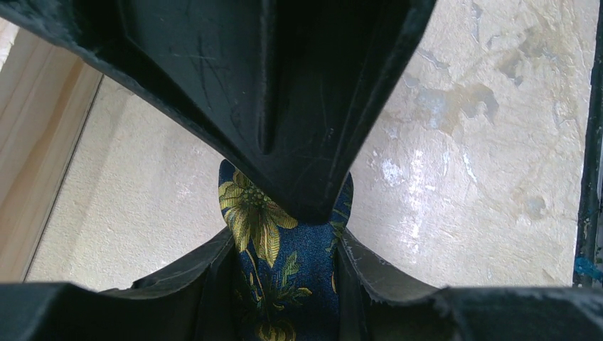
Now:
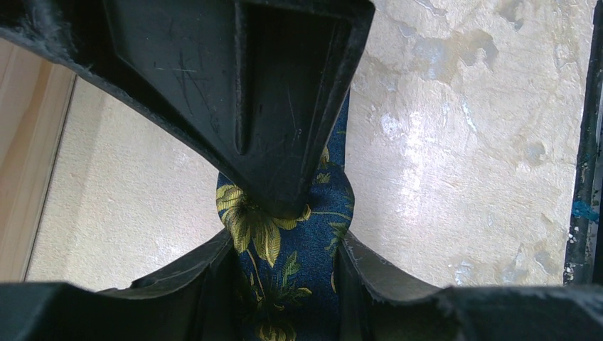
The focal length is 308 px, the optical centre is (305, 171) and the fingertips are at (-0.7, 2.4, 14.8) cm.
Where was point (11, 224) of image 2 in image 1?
[7, 251]
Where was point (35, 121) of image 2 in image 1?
[46, 149]
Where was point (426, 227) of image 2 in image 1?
[424, 277]
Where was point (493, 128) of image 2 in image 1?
[494, 180]
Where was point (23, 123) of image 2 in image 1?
[34, 151]
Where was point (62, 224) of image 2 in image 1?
[58, 251]
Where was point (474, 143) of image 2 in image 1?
[474, 193]
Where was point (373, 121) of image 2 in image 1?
[374, 166]
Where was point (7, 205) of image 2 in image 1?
[6, 231]
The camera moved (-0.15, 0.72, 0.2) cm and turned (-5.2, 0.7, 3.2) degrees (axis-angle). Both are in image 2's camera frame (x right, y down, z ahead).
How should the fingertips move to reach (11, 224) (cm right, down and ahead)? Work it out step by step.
In image 1: (7, 251)
Lens distortion: small
Corrected for the turn = (7, 251) rotated by (5.2, -0.7, -3.2) degrees = (10, 239)
Shift in y = 239 - 224 = 15 px
Pixels from centre = 239 - 171 = 68 px
Depth = (focal length * move down - pixels from centre * move ahead) / shift = (308 * 0.72 - 68 * 0.2) / 15 = (221.76 - 13.6) / 15 = 208.16 / 15 = 13.9 cm
Right of the camera ≈ -13.5 cm
Down from the camera ≈ 2.4 cm
Offset = (right, down, depth) - fingertips = (-13.5, 2.4, 13.9) - (-0.7, 2.4, 14.8) = (-12.8, 0.0, -0.9) cm
Is that point where the fingertips would close? no
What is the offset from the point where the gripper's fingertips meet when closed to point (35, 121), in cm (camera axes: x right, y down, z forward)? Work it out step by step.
In image 1: (46, 149)
Lens distortion: small, but the shift is too small to rely on once the turn is undone
Depth ≈ 14.6 cm
Right of the camera ≈ -13.0 cm
Down from the camera ≈ -2.4 cm
Offset = (right, down, depth) - fingertips = (-13.0, -2.4, 14.6) - (-0.7, 2.4, 14.8) = (-12.3, -4.8, -0.2) cm
Is that point where the fingertips would close? no
